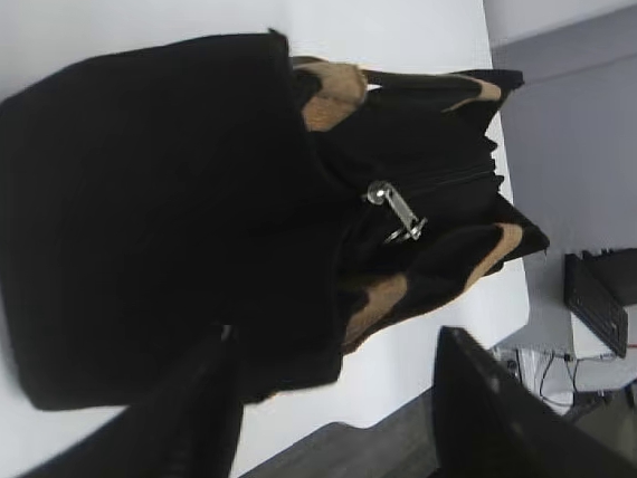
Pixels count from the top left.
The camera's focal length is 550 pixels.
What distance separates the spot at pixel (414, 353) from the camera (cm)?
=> About 48.9 centimeters.
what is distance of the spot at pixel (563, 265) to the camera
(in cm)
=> About 111.6 centimeters.
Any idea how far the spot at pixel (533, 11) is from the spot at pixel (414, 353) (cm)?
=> About 52.4 centimeters.
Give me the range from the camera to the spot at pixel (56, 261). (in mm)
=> About 229 millimeters.
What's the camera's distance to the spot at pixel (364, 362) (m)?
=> About 0.435 meters.
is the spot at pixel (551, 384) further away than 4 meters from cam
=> No.
